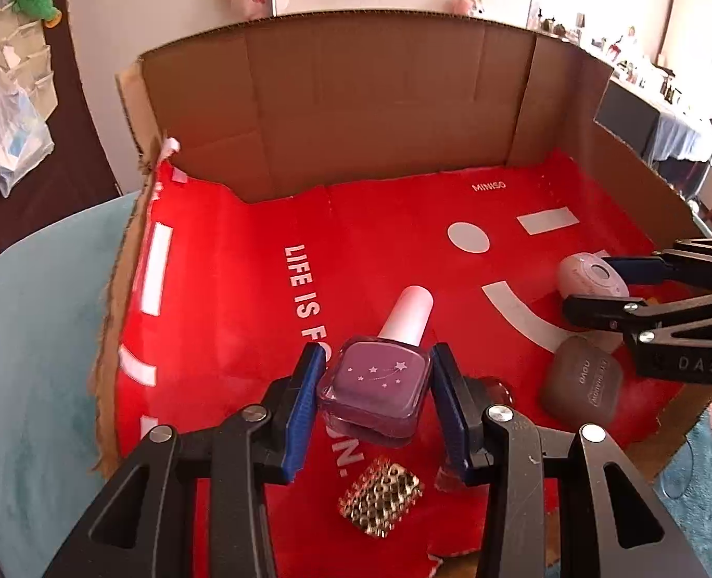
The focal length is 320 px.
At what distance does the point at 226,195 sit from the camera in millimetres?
207

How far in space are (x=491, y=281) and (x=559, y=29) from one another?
150.6cm

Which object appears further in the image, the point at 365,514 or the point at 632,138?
the point at 632,138

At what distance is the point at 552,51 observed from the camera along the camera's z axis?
16.8 centimetres

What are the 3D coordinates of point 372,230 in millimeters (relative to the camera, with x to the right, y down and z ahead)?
(11, -39, 213)

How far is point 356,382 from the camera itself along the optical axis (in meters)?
0.102

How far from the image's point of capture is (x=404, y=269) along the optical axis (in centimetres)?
19.4

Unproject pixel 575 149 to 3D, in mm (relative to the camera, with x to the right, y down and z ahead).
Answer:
(210, -132, 234)

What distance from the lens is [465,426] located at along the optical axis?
7.3cm

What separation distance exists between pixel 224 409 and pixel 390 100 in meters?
0.211

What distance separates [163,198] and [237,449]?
0.531 ft

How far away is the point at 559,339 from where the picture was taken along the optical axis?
16.2 cm

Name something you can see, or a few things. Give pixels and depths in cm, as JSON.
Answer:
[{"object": "flat grey rounded-square compact", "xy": [581, 381], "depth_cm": 12.8}, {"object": "red printed paper sheet", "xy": [253, 313], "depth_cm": 17.1}, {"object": "white cylindrical cap", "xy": [407, 315], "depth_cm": 12.6}, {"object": "open brown cardboard box", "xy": [378, 94], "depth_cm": 18.9}]

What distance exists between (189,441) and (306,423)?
0.034m

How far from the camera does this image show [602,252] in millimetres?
207

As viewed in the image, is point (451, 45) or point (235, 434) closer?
point (235, 434)

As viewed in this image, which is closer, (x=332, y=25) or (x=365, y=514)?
(x=365, y=514)

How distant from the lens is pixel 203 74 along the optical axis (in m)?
0.145
